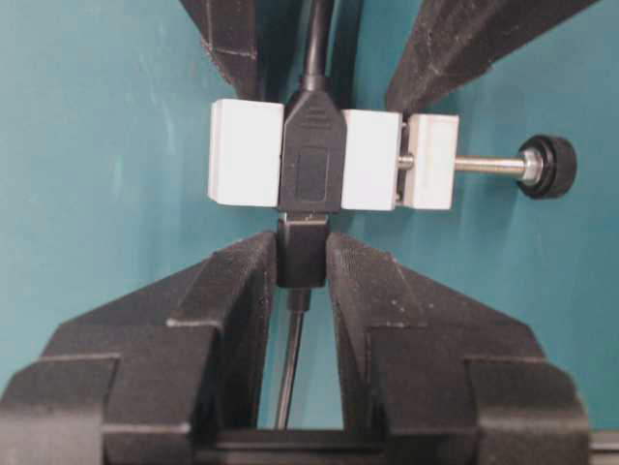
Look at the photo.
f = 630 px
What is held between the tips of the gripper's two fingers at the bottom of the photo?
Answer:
A black cable connector
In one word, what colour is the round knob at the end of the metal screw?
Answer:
Black
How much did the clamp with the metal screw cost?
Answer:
The photo can't show what the clamp cost.
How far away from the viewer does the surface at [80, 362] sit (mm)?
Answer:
78
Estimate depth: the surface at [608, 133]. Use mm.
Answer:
193
